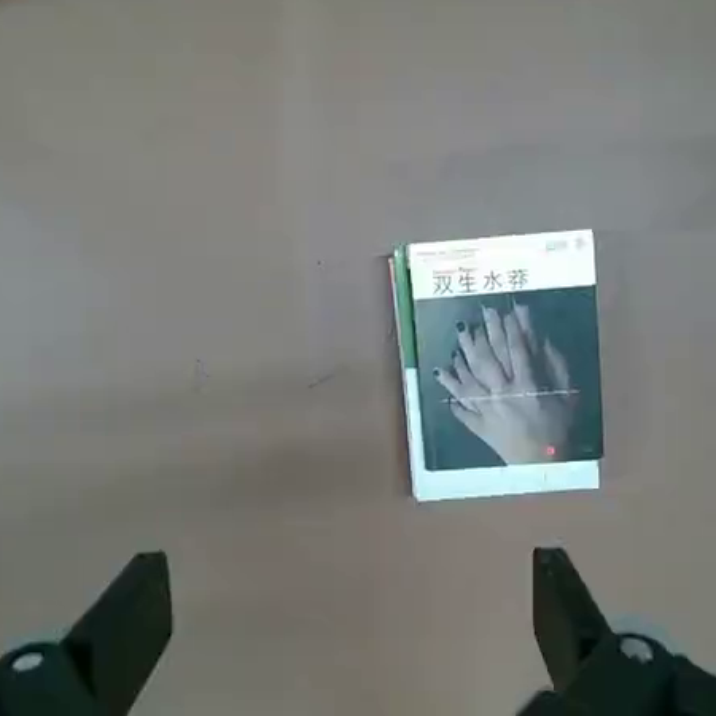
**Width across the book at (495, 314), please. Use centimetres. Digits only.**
17.8

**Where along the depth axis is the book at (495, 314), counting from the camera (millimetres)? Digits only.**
557

